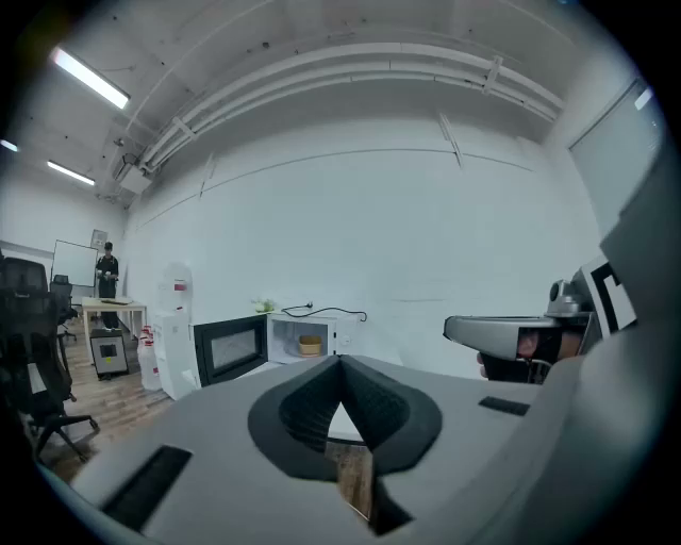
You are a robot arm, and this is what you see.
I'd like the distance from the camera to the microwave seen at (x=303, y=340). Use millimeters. 857 mm
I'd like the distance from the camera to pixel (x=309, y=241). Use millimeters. 1075 mm
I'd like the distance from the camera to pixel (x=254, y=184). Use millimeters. 1242 mm
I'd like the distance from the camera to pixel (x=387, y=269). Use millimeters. 956 mm
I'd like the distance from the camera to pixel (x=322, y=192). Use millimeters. 1098 mm
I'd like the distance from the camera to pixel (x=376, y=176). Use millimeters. 1035 mm
